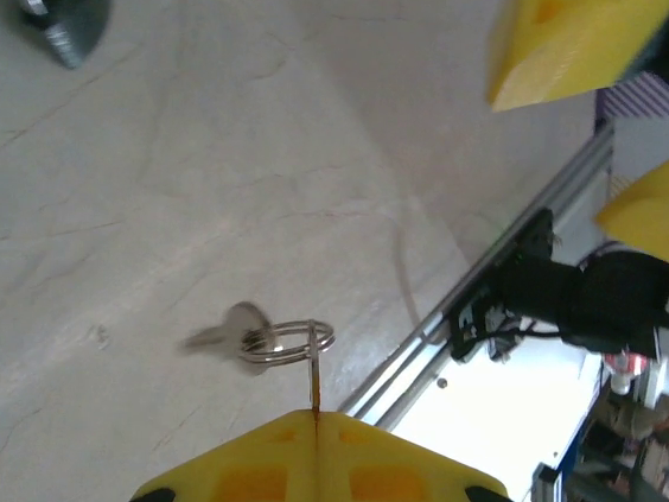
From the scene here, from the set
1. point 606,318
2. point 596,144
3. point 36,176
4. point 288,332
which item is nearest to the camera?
point 36,176

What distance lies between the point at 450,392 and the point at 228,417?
27.6 cm

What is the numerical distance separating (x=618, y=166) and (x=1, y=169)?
0.737m

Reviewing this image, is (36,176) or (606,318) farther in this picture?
(606,318)

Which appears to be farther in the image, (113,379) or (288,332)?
(288,332)

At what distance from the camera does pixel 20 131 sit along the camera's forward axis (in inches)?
6.50

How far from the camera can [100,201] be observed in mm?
191

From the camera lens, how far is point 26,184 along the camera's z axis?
17.0cm

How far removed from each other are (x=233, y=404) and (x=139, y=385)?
0.209 feet

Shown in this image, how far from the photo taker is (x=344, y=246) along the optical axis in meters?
0.308

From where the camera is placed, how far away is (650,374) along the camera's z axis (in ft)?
4.082

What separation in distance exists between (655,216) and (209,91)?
0.616ft

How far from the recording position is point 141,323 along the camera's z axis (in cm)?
21.6

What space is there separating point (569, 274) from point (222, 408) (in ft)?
1.120

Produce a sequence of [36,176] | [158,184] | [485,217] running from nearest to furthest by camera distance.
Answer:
[36,176], [158,184], [485,217]

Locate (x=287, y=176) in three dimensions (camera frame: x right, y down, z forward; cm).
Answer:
(-2.6, -4.2, 26.0)

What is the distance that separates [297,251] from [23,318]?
14.5 cm

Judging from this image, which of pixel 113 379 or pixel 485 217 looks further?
pixel 485 217

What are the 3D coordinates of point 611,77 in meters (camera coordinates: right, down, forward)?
(0.076, -0.047, 0.131)

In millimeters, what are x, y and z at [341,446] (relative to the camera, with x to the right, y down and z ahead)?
(1, 31, 74)

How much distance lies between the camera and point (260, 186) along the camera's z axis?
0.816 ft

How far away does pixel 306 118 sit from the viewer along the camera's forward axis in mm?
261

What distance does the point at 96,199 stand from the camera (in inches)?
7.46
